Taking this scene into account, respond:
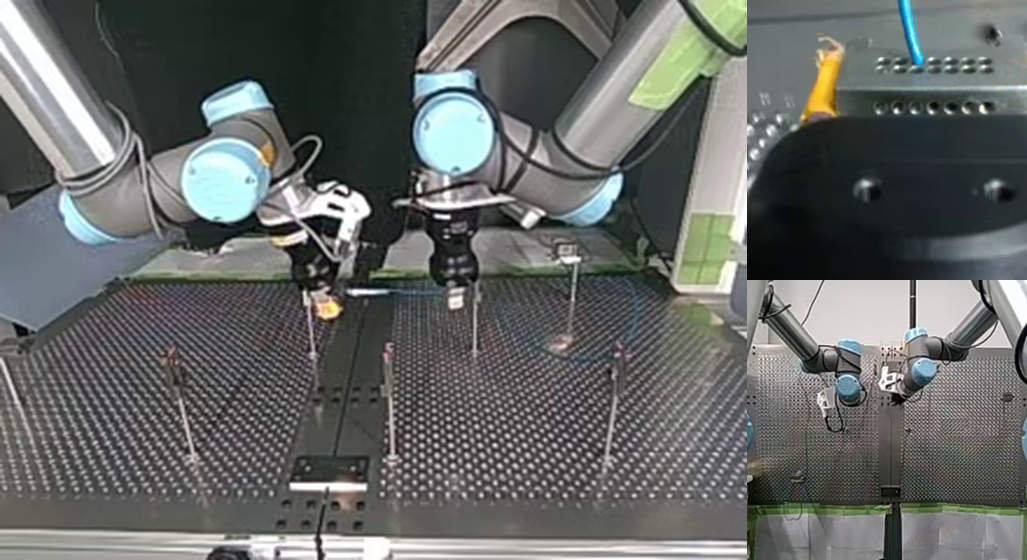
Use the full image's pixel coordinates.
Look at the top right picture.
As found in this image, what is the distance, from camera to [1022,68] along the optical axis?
4.23 inches

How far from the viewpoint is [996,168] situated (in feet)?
0.24

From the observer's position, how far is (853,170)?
76 mm

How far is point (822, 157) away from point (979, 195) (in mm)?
26

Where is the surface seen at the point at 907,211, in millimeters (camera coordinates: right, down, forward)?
(3, 10, 67)

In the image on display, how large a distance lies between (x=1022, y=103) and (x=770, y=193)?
0.06 meters

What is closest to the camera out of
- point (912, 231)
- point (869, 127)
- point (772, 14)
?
point (912, 231)

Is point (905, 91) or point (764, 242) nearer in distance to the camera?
point (764, 242)

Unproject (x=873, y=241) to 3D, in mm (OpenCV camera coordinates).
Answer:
(-2, 13, 64)

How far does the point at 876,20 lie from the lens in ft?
1.03

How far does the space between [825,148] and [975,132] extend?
2.5 centimetres

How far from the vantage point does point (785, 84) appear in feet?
1.16

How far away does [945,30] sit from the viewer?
30.2cm

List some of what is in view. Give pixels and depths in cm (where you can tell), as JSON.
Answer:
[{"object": "grey metal connector", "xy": [935, 93], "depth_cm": 10.3}, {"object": "cable", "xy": [905, 5]}]

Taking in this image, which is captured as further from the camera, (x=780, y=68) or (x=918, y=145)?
(x=780, y=68)

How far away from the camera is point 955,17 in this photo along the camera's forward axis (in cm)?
29.7

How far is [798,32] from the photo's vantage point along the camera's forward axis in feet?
1.10

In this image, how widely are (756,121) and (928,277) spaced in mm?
330
